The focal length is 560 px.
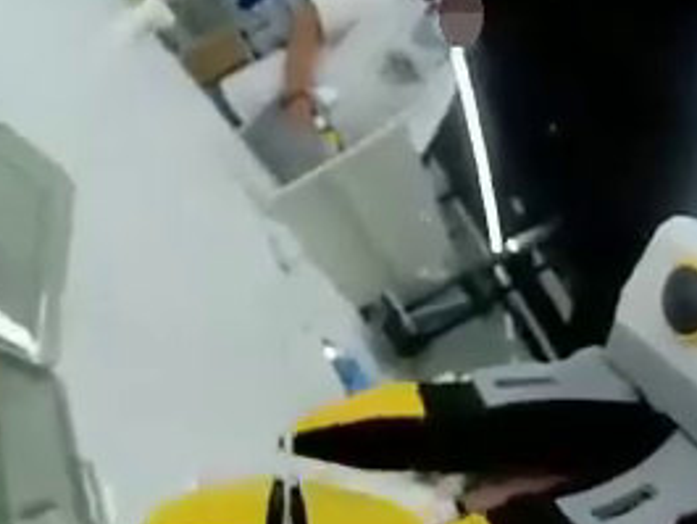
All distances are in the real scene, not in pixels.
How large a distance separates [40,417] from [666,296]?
265mm

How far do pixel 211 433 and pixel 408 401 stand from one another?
33.4 centimetres

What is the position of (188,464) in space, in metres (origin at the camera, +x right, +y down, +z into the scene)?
(-0.120, 0.158, 0.400)

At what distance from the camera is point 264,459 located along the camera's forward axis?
0.542 m

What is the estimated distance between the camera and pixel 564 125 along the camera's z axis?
4.062 m

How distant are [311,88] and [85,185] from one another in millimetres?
1154

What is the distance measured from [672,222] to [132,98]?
74.8 centimetres

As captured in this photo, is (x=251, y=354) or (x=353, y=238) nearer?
(x=251, y=354)

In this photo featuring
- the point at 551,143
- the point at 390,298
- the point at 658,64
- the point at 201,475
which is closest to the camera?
the point at 201,475

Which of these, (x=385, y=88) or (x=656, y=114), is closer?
(x=385, y=88)

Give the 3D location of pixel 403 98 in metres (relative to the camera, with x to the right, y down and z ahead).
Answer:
(0.169, -0.476, 1.594)

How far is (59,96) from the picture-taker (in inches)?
19.92

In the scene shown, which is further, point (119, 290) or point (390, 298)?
point (390, 298)

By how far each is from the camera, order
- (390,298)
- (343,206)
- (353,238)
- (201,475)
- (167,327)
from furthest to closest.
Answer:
(390,298)
(353,238)
(343,206)
(167,327)
(201,475)

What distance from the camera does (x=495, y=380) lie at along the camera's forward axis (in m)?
0.192

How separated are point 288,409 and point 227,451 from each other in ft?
0.725

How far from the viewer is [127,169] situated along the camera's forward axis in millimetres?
594

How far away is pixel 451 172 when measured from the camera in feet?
18.061

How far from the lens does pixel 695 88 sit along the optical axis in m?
2.586

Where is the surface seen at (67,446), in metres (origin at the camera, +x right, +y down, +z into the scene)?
(-0.126, 0.086, 0.222)

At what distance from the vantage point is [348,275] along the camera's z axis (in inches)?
65.07

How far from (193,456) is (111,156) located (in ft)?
1.128

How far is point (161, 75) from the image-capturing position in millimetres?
1003
